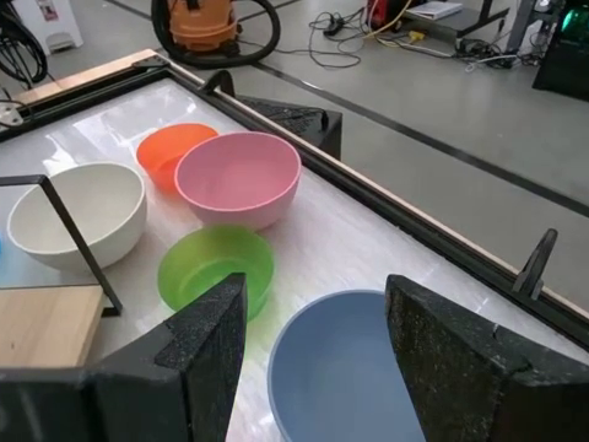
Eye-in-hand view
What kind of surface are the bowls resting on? A pale, shiny tabletop
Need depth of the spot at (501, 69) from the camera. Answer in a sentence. The distance from the camera to the spot at (501, 69) is 8.6 ft.
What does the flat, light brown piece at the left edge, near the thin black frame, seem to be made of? It seems to be made of wood.
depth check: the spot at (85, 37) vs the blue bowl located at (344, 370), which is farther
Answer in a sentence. Between the spot at (85, 37) and the blue bowl located at (344, 370), the one lying at greater depth is the spot at (85, 37).
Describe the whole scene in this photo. Several bowls in different colours, including orange, pink, green, white and blue, sit on a pale, shiny surface with a dark raised frame. Two black gripper fingers reach in from the bottom, on either side of the blue bowl. Beyond the frame is a grey floor with cables and some equipment, including an orange item with a black hose.
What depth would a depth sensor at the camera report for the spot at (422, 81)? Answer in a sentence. The distance from the camera to the spot at (422, 81) comes out to 8.4 ft.
